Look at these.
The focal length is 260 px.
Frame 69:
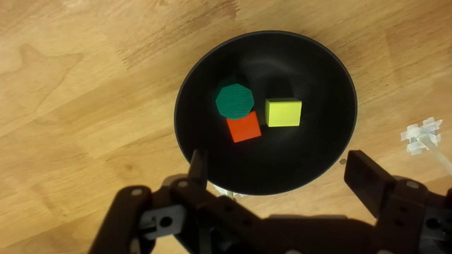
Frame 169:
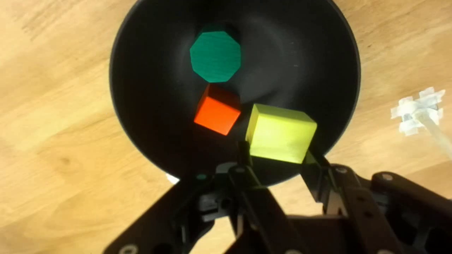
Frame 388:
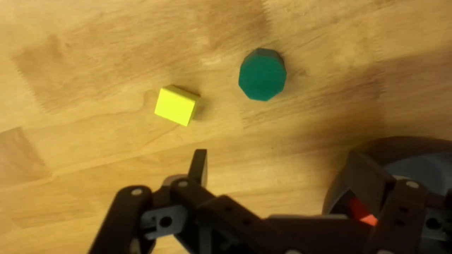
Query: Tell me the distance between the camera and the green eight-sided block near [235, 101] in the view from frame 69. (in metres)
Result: 0.262 m from the camera.
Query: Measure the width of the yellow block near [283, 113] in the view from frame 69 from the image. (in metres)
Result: Something like 0.038 m.
